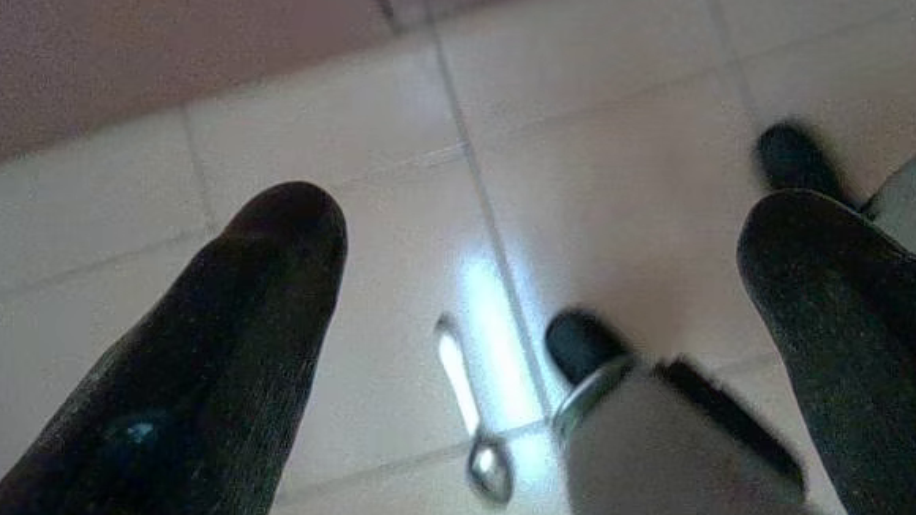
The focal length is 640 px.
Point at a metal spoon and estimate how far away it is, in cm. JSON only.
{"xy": [488, 466], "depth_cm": 64.3}
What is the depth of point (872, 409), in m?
0.071
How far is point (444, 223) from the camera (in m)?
0.660
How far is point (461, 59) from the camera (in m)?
0.667
